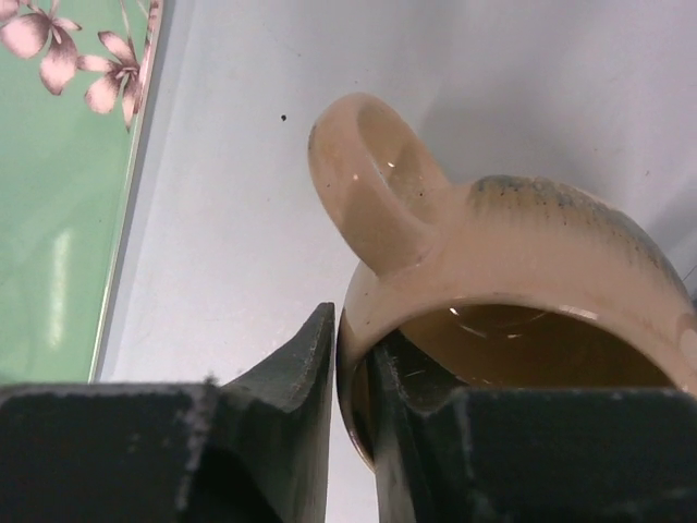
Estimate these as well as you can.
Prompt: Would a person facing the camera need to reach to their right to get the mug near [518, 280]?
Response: No

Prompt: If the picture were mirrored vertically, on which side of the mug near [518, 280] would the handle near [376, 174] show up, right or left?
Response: Left

